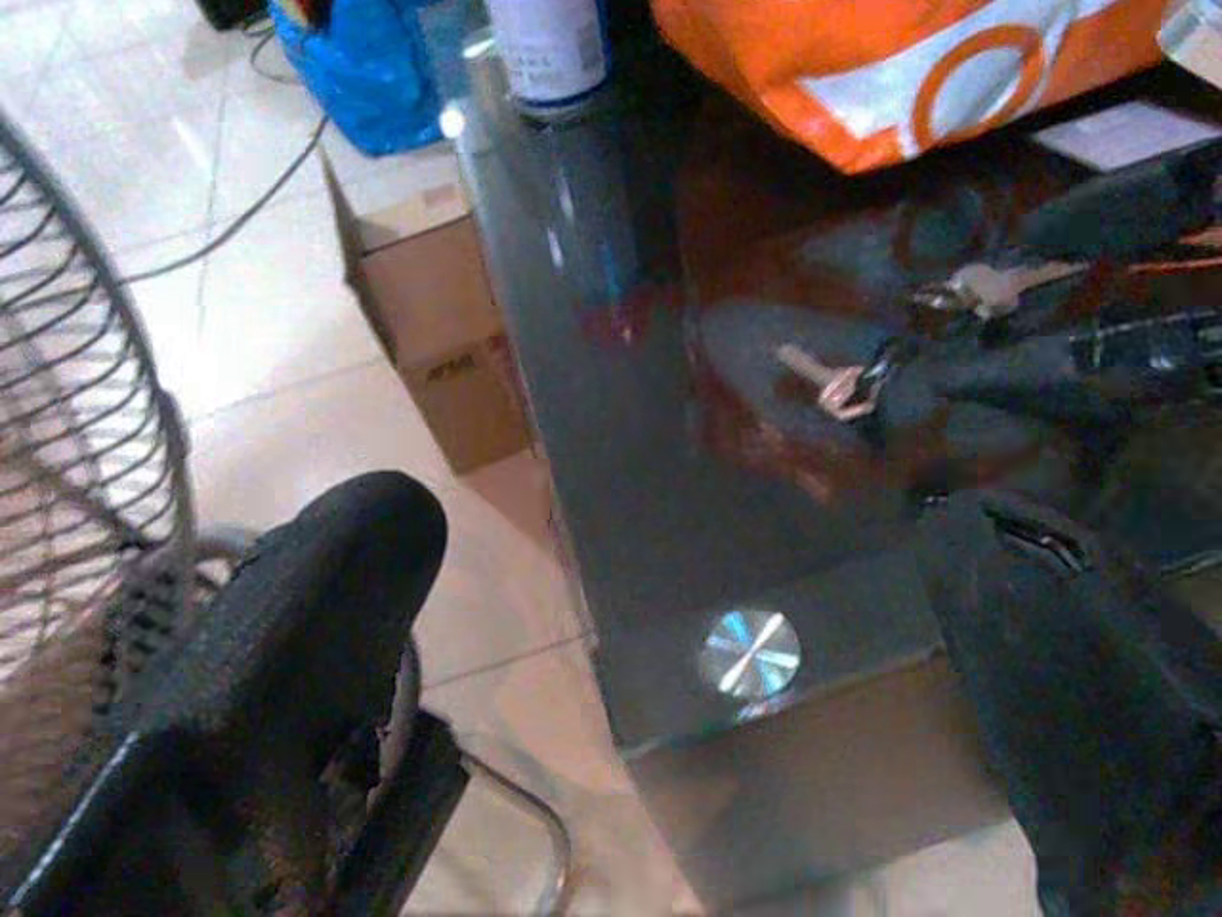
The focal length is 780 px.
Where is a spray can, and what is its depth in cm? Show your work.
Pixel: (554, 48)
Endpoints: (505, 60), (608, 60)
Size in the image = 608 - 505 = 103 px
Actual size ~ 5.7 cm
Distance = focal length * actual size / size in the image = 780 * 5.7 / 103 = 43.2 cm
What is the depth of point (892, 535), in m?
0.263
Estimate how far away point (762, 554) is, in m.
0.267
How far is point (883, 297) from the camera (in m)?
0.318
